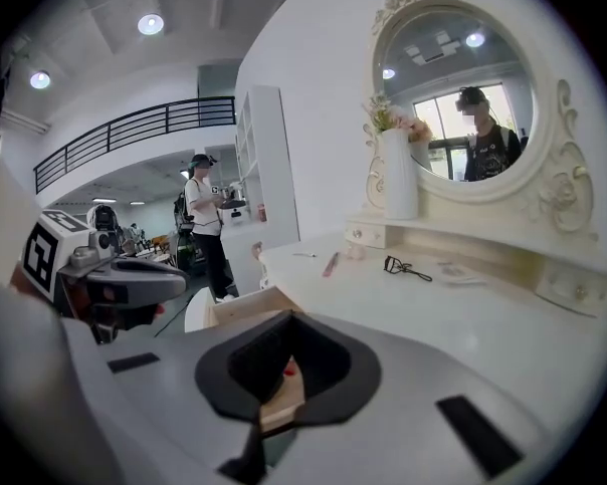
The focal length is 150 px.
Relative to the camera, the surface at [334, 308] sits at a depth of 233 mm.
The estimated depth of the surface at [244, 300] from the camera is 387 mm.
The range from the camera to the surface at [165, 280] is 119 mm.
Along the camera's viewing axis, the surface at [282, 123] is 970 mm out.
The distance from the camera to the surface at [295, 189] comes out to 1102 mm.
